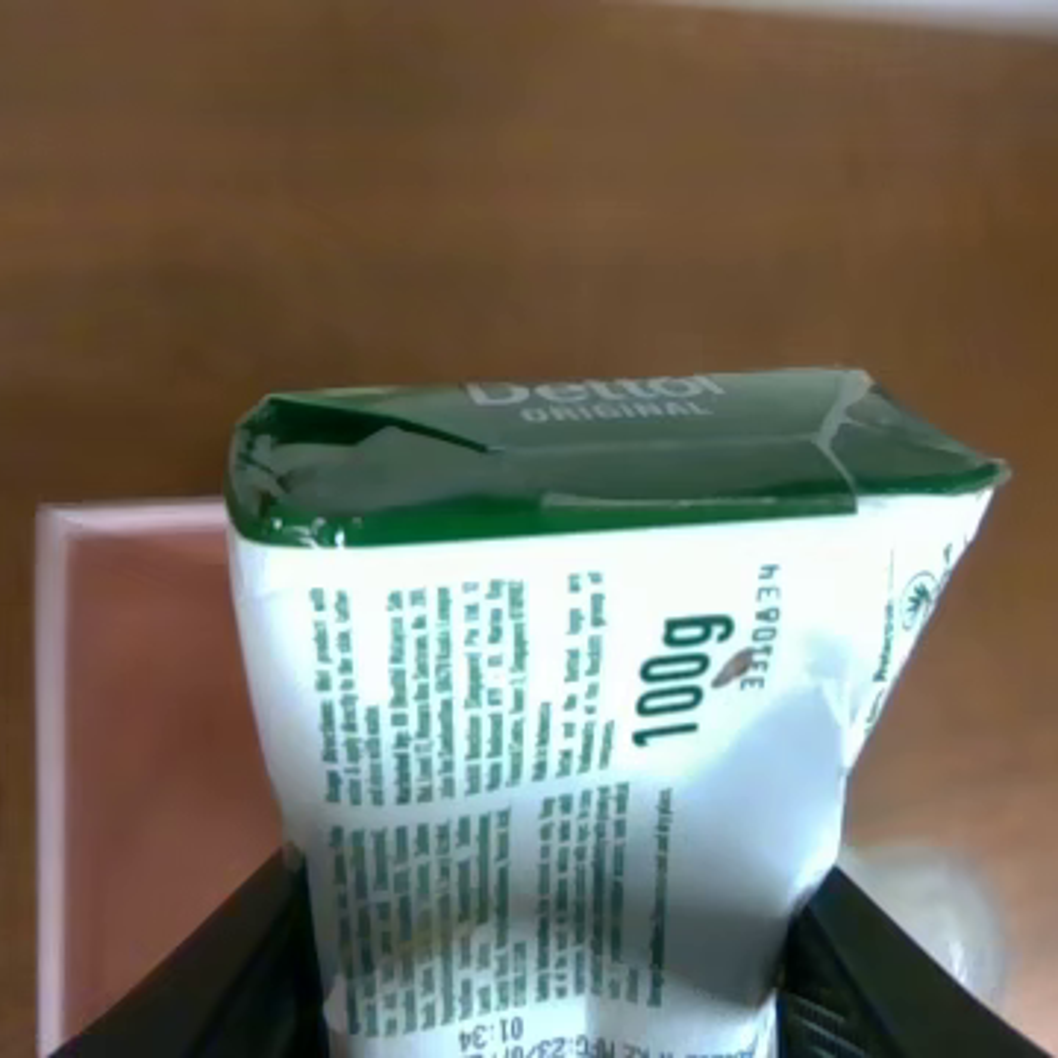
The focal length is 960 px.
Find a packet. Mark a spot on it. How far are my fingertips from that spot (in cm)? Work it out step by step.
Where the fingertips would meet: at (545, 869), depth ≈ 9.5 cm
Packet: at (589, 583), depth ≈ 6.3 cm
Forward = object depth - fingertip depth = 6.3 - 9.5 = -3.2 cm
Right of the fingertips ≈ 0.3 cm
Down from the fingertips ≈ -3.0 cm
Total distance = √(forward² + right² + down²) = √((-3.2)² + 0.3² + (-3.0)²) = 4.4 cm
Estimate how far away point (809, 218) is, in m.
0.452
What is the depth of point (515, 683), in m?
0.065
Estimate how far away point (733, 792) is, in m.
0.072
